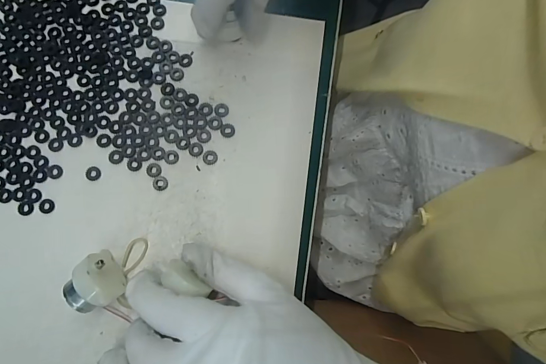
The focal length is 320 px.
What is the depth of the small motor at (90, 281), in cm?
20.4
